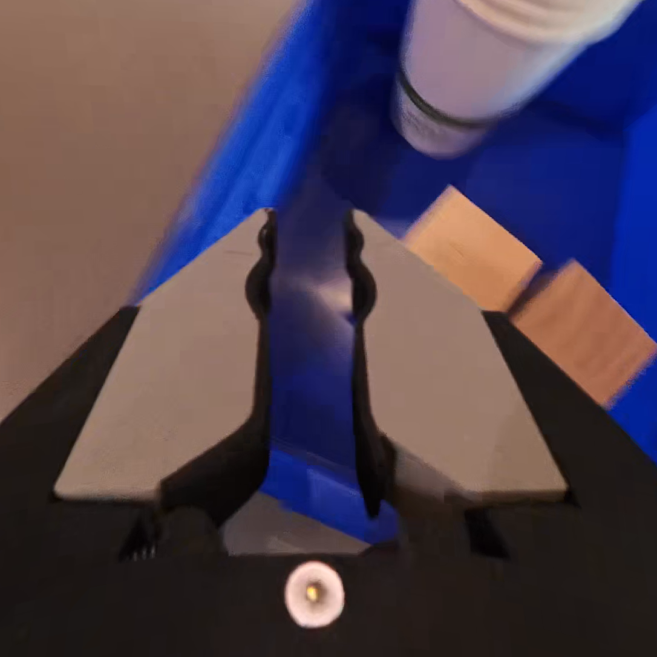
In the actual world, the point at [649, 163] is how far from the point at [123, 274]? around 307 mm
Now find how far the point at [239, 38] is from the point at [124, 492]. around 303 mm
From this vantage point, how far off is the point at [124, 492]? around 66 mm
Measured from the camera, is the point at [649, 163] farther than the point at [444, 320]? yes
